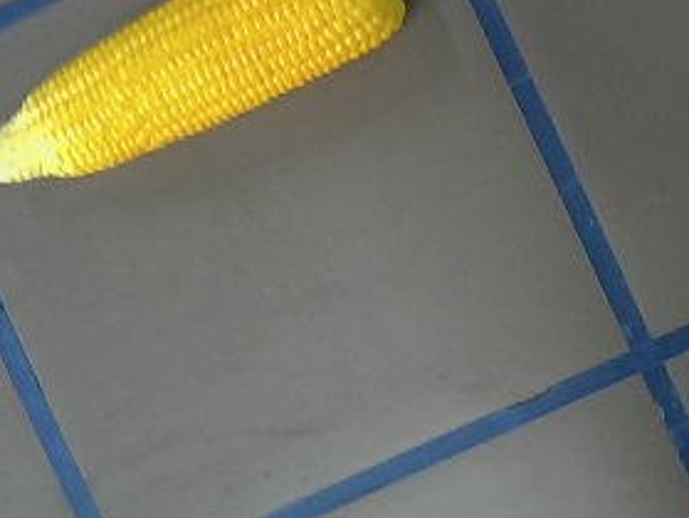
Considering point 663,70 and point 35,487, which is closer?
point 663,70

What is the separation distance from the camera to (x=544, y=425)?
455 mm

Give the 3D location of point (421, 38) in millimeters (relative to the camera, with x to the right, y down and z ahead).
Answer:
(31, -89, 460)

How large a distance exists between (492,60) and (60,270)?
0.655 feet

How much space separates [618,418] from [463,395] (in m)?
0.063

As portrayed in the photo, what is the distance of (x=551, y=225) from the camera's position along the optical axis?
0.452 metres

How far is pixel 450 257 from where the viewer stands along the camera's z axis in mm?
460

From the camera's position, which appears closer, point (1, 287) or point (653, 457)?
point (653, 457)

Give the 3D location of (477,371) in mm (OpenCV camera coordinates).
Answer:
(54, 46, 459)

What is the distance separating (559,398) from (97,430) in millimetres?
193

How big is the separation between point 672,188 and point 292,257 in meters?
0.156

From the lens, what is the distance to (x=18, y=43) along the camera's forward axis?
19.30 inches

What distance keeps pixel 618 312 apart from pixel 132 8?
23.5 centimetres

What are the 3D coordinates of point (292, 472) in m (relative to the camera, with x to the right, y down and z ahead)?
(-0.021, 0.088, 0.474)

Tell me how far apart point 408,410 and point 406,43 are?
14.9 cm

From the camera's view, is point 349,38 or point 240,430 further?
point 240,430

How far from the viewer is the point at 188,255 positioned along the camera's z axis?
48.0 cm

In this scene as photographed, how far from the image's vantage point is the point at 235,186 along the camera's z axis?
47.6 cm

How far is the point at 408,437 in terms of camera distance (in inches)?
18.31

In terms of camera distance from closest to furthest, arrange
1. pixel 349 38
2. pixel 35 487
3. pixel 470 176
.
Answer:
1. pixel 349 38
2. pixel 470 176
3. pixel 35 487

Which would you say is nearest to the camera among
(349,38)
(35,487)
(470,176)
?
(349,38)

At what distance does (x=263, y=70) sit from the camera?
433 mm

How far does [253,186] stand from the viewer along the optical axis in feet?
1.557
